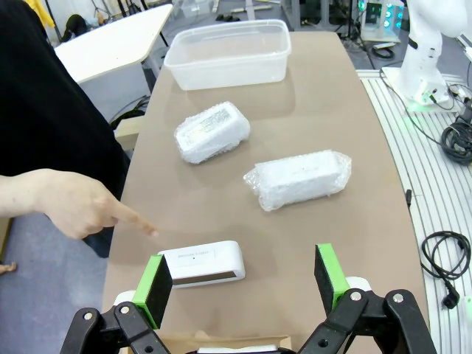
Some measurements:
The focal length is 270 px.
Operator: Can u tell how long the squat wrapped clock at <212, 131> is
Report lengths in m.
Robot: 0.152 m
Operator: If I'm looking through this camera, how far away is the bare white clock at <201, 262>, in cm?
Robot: 38.6 cm
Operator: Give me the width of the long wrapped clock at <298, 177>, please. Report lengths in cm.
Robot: 8.3 cm
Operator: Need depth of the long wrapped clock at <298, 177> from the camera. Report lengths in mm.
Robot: 432 mm
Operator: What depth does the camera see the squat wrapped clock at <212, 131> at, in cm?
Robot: 53.3 cm
